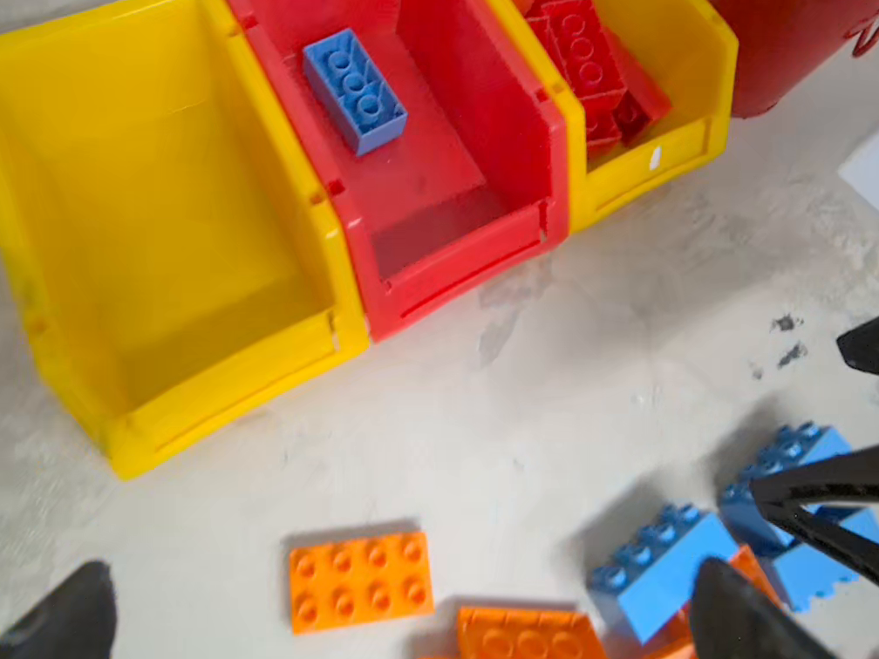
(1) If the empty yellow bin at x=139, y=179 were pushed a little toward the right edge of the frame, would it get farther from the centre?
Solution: No.
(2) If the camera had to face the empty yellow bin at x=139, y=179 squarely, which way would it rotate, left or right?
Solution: Left.
